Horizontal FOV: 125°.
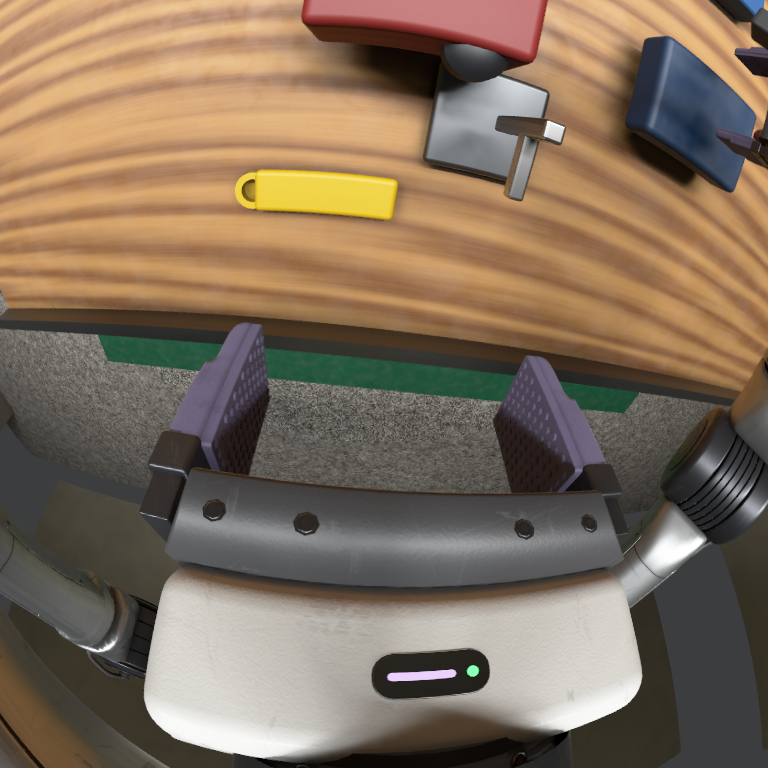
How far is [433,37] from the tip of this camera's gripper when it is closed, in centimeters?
25.3

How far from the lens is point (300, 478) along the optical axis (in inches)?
93.16

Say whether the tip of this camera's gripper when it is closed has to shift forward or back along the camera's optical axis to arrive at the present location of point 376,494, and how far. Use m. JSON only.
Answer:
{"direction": "back", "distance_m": 0.065}

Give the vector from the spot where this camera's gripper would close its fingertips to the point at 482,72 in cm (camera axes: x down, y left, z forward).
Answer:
(-23.3, -7.1, 5.3)

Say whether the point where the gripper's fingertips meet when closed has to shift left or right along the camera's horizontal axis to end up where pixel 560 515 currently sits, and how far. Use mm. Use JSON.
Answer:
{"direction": "right", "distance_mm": 36}

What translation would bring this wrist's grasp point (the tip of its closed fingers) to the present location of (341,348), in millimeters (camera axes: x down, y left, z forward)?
(-44, 59, 325)

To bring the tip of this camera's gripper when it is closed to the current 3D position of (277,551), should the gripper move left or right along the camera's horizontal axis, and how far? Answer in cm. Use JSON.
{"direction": "left", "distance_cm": 2.2}

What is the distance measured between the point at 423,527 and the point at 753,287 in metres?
0.805

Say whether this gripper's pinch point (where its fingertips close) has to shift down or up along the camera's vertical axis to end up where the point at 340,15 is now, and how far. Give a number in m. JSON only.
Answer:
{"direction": "up", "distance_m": 0.257}

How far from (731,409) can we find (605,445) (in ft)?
7.873

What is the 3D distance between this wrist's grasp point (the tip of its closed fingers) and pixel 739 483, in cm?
29.8

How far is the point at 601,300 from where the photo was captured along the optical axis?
441 mm

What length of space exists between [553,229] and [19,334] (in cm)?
285.6

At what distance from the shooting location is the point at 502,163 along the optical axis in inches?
12.10

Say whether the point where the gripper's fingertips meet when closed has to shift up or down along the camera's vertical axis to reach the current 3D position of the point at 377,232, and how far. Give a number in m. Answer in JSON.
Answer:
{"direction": "up", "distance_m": 0.176}

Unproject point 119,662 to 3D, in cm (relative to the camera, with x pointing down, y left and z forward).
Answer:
(33.2, 31.5, 23.6)

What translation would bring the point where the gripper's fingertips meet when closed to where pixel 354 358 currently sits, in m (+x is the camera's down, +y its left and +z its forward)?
(-0.116, 0.140, 1.485)

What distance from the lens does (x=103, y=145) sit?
26.8 centimetres

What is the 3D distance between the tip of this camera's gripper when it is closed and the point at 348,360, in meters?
1.506

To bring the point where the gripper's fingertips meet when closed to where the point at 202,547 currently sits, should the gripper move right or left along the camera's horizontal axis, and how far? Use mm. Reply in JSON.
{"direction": "left", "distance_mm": 35}
